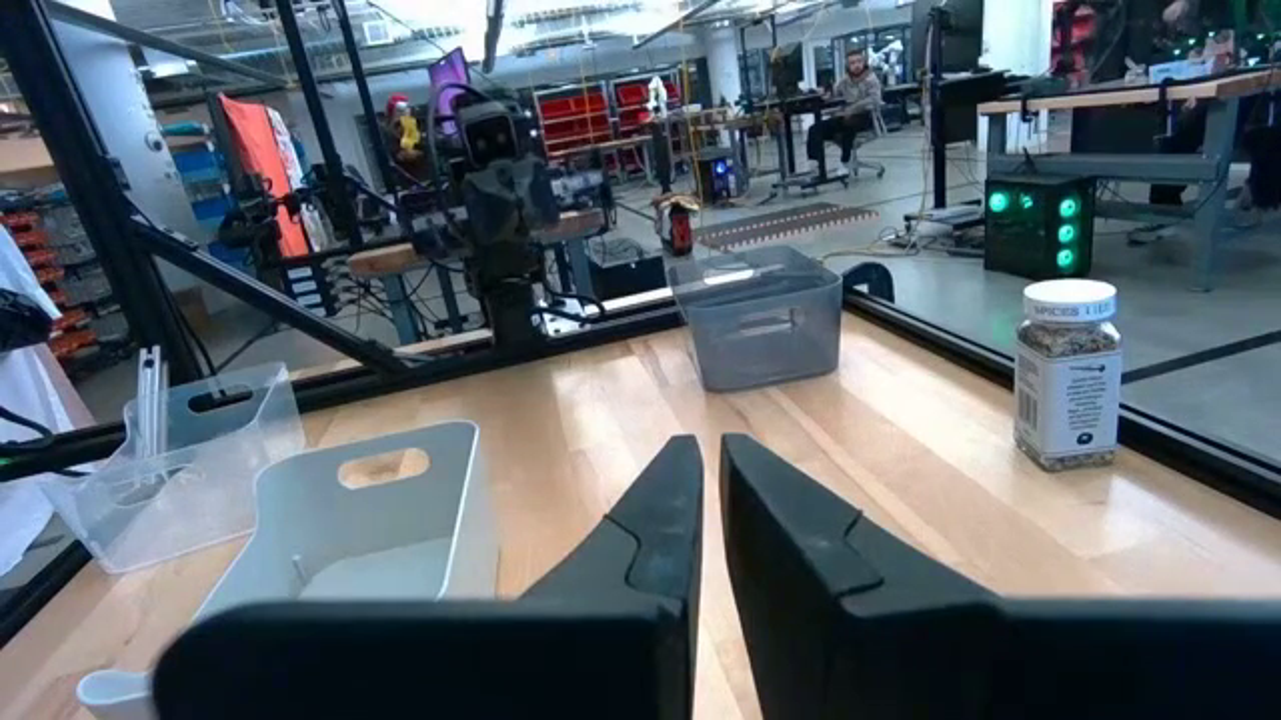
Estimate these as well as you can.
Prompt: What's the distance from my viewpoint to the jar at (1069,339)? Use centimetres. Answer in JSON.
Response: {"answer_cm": 36.5}

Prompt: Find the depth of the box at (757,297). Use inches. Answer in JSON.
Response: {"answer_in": 24.1}

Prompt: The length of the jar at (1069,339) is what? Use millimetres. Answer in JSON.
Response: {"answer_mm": 113}

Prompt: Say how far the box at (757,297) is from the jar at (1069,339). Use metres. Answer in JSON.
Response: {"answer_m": 0.284}

